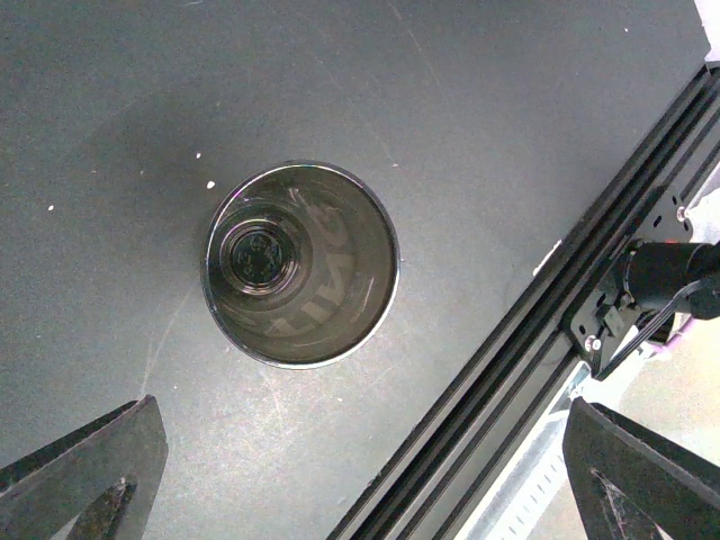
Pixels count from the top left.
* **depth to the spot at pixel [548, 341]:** 39.2 cm.
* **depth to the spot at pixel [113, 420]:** 8.1 cm.
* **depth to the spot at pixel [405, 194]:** 31.5 cm.
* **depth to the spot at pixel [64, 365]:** 23.0 cm.
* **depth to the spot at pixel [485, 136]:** 34.4 cm.
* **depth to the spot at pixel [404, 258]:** 31.8 cm.
